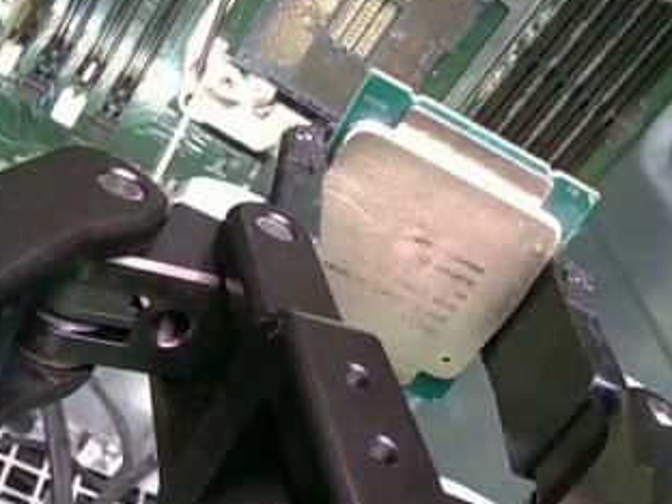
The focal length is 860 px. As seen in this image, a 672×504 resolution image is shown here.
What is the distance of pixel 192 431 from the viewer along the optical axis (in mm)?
106

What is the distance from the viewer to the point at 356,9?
0.239 metres

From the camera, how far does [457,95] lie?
0.253 m

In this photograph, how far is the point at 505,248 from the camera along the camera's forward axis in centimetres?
14.7

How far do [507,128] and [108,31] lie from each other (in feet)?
0.389

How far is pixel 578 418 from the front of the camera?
126 mm

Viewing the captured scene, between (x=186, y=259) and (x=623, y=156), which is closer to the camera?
(x=186, y=259)

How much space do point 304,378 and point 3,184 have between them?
0.136 feet

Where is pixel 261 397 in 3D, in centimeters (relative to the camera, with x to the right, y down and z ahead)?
(-0.8, 1.5, 8.9)

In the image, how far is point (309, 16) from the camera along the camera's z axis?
0.784 ft

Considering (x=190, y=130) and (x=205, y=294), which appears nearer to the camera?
(x=205, y=294)

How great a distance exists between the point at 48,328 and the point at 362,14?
162 millimetres

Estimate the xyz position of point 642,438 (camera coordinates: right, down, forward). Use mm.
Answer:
(42, 25, 114)

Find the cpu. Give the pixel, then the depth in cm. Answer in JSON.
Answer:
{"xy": [440, 263], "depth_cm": 14.9}

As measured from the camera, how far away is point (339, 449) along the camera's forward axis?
0.075 m

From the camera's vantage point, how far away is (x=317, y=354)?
8.6cm

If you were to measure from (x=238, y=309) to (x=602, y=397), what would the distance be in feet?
0.192

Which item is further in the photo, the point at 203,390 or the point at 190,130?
the point at 190,130
